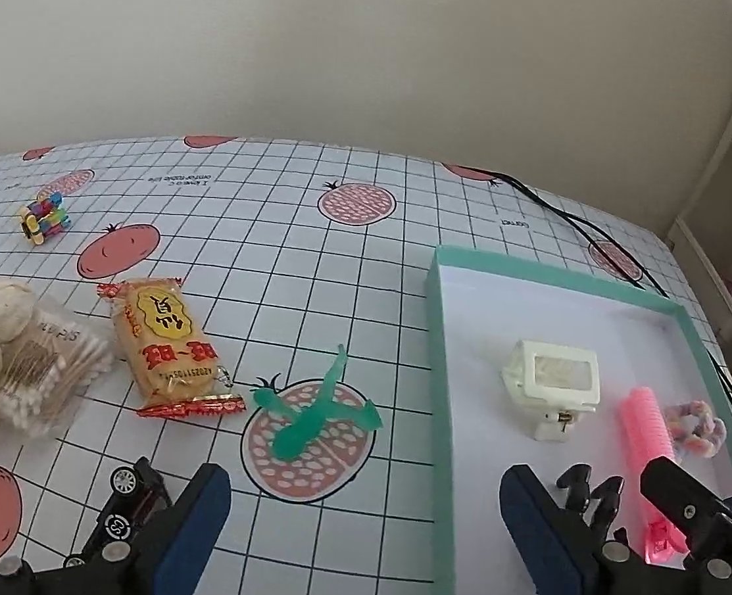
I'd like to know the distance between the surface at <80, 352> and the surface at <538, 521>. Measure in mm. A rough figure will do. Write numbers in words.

two hundred twenty-three millimetres

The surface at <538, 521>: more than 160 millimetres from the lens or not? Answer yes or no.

no

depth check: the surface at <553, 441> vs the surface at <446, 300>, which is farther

the surface at <446, 300>

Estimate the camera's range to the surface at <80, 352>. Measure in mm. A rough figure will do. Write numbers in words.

one hundred seventy-nine millimetres

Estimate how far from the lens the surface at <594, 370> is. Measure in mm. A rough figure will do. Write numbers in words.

two hundred millimetres

